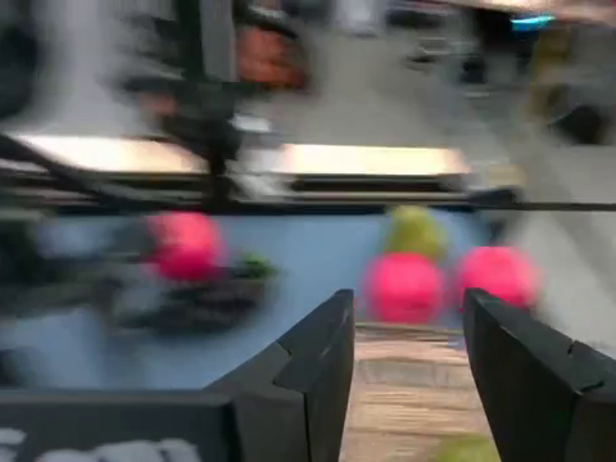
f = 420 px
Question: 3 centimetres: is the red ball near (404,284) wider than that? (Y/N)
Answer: Y

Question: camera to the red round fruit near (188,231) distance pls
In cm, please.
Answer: 42.4 centimetres

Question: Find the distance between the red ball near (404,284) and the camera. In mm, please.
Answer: 406 millimetres

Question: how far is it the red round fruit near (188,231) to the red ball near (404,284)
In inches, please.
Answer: 8.9 inches

